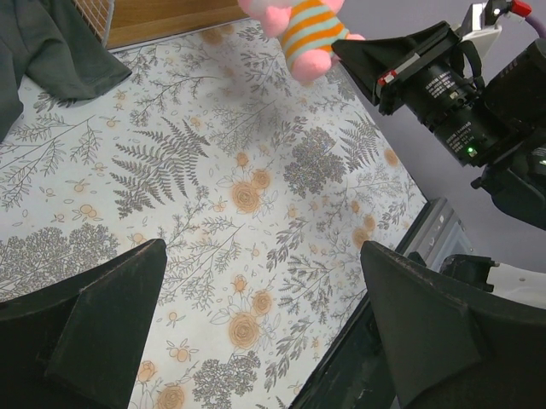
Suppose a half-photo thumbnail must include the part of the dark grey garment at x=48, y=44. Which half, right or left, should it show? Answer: Left.
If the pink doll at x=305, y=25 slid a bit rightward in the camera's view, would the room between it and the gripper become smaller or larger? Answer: Larger.
